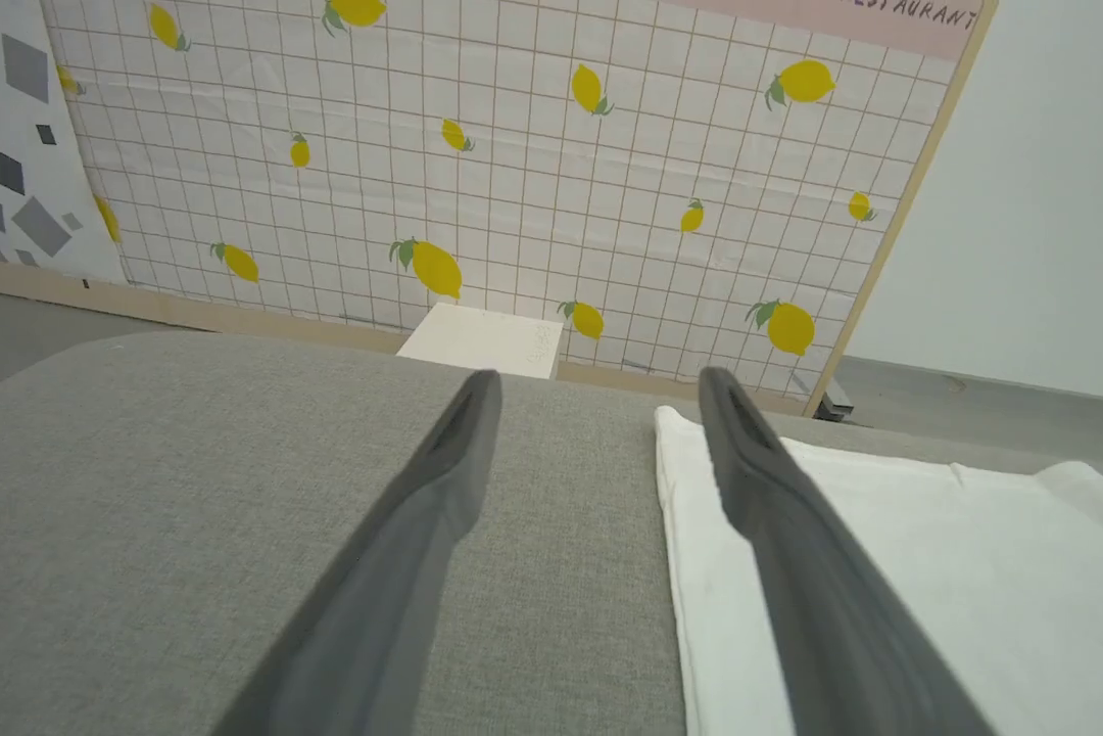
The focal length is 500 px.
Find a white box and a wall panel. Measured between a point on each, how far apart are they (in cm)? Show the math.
White box: pixel (485, 342), depth ≈ 78.7 cm
Wall panel: pixel (542, 152), depth ≈ 72.8 cm
Gap in the image plane ≈ 29.1 cm
Depth gap = 78.7 - 72.8 = 5.9 cm
Total distance = √(gap in the image plane² + depth gap²) = √(29.1² + 5.9²) = 29.7 cm
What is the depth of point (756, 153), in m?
0.71
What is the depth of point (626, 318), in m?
0.86
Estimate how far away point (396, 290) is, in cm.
86.8
